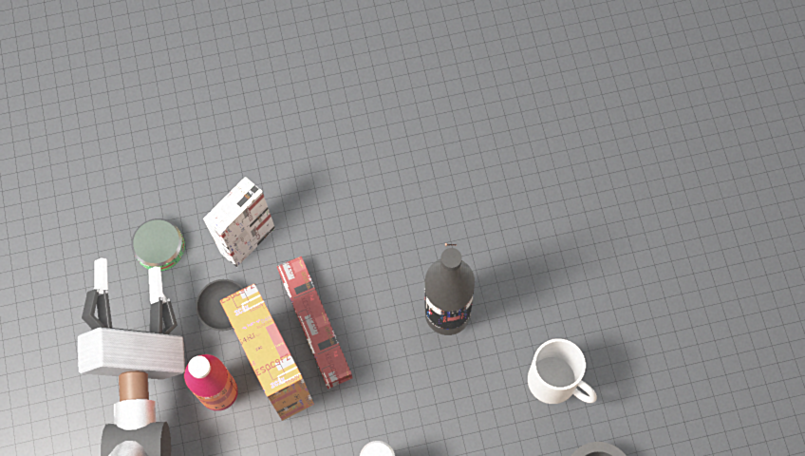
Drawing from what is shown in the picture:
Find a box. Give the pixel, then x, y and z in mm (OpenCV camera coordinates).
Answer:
(267, 351), at (-201, 184, 1816)

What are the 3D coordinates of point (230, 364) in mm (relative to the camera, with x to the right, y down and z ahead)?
(-284, 224, 2015)

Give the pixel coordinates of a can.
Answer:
[158,244]

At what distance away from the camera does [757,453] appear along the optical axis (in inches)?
76.83

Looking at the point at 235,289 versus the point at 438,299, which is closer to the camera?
the point at 438,299

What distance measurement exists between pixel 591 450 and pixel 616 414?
3.74 inches

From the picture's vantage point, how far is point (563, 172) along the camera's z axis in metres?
2.12

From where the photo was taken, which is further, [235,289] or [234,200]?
[235,289]

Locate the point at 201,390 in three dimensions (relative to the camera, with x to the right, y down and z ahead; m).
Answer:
(-0.305, 0.247, 1.860)

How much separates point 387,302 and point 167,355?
379 mm

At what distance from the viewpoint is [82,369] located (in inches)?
71.76

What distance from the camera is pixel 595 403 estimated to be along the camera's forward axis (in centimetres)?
198.3

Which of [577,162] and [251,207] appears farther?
[577,162]

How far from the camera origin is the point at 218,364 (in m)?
1.87

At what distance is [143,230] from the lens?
2.06 m

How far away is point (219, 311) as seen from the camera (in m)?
2.04

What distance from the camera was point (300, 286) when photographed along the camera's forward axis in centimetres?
201.8

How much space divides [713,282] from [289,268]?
0.71 metres

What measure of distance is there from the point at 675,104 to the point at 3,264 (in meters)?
1.19
